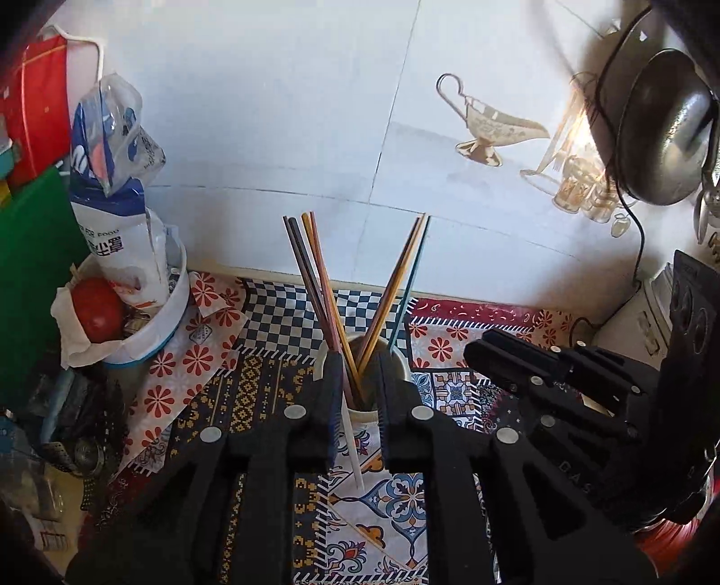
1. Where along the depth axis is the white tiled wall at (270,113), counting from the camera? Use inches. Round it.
I'd estimate 8 inches.
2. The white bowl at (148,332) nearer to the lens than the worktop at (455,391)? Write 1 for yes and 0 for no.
1
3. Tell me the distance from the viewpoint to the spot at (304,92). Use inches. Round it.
8 inches from the camera.
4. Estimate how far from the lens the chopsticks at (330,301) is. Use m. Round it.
Its depth is about 0.24 metres.
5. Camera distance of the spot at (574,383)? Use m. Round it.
Its depth is about 0.12 metres.
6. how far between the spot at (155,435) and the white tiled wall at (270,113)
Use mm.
roughly 353 millimetres
